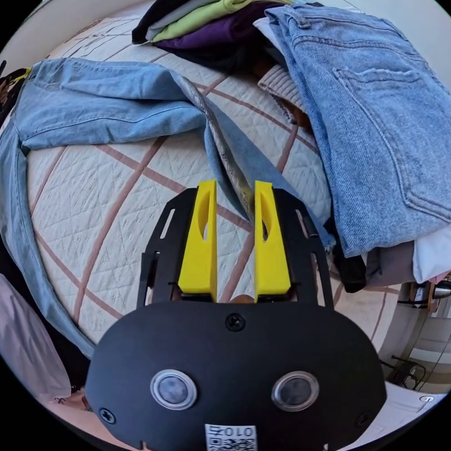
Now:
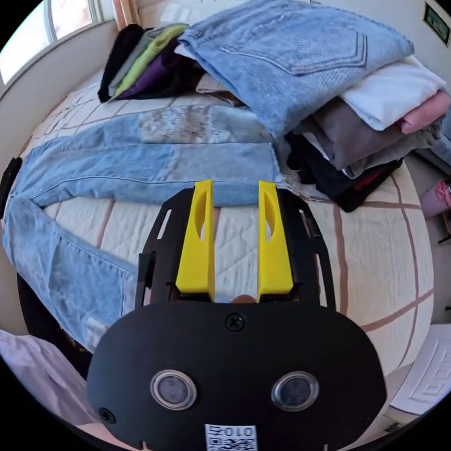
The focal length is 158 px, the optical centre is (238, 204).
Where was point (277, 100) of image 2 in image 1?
[374, 224]
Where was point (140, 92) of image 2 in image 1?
[184, 49]
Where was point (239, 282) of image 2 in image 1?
hidden
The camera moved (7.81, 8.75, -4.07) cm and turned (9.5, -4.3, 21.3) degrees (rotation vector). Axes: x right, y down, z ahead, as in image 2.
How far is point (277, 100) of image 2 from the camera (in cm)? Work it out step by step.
Same point in image 1: (374, 224)
Lens distortion: too large to triangulate
Depth ≈ 12.9 cm
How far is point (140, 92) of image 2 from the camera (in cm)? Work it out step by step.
Same point in image 1: (184, 49)
Lens distortion: too large to triangulate
Depth ≈ 33.7 cm
